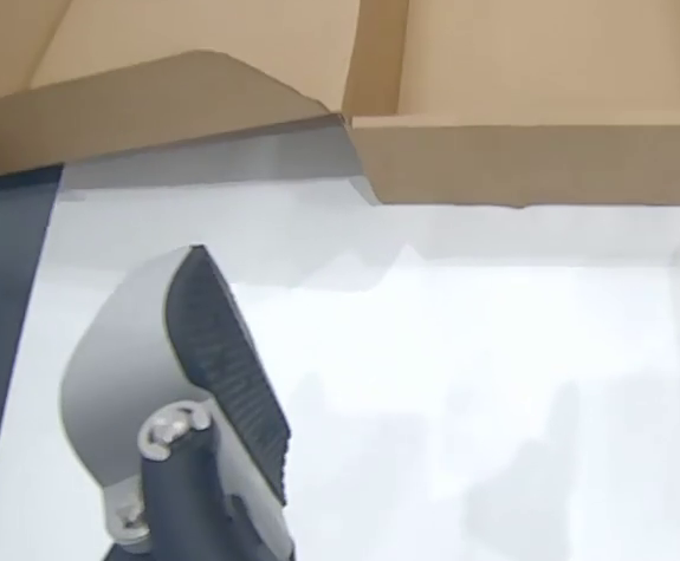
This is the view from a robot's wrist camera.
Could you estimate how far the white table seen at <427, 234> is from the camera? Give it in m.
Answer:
0.295 meters
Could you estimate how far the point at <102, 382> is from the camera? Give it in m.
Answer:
0.095 meters
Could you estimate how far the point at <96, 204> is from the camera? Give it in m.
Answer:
0.344 meters
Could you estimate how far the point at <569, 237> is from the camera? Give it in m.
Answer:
0.276 meters
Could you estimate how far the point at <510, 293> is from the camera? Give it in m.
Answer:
0.272 meters
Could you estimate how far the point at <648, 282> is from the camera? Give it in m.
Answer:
0.257 meters
